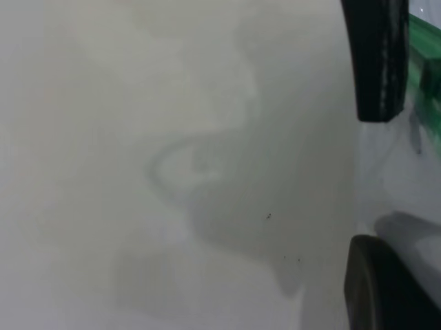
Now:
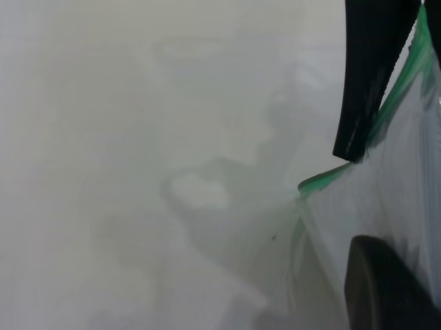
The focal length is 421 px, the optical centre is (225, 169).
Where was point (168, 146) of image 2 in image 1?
[132, 133]
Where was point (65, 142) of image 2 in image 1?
[18, 157]
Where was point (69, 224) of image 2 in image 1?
[43, 254]
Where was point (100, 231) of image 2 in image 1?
[77, 254]
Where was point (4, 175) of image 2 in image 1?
out of view
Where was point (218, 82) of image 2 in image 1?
[174, 35]
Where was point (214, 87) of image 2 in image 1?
[170, 44]
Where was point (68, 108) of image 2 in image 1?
[14, 113]
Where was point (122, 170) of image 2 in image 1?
[86, 175]
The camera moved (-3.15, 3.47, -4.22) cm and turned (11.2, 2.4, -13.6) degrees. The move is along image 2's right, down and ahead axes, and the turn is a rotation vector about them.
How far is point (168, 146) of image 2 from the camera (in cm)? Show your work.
Same point in image 1: (132, 133)
Lens distortion: small
With the camera's turn undone = (132, 133) rotated by (-11.2, -2.4, 13.6) degrees = (115, 192)
Parallax in x = 115 - 168 = -53 px
Pixels from centre = 115 - 225 = -110 px
Depth = (focal length * move right - pixels from centre * move ahead) / parallax = (421 * (-3.15) - (-110) * (-4.22)) / (-53) = (-1326.15 - 464.2) / (-53) = -1790.35 / (-53) = 33.8 cm
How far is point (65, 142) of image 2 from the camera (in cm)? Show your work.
Same point in image 1: (18, 157)
Lens distortion: small
With the camera's turn undone = (18, 157) rotated by (-11.2, -2.4, 13.6) degrees = (-6, 188)
Parallax in x = -6 - 65 = -71 px
Pixels from centre = -6 - 225 = -231 px
Depth = (focal length * move right - pixels from centre * move ahead) / parallax = (421 * (-3.15) - (-231) * (-4.22)) / (-71) = (-1326.15 - 974.82) / (-71) = -2300.97 / (-71) = 32.4 cm
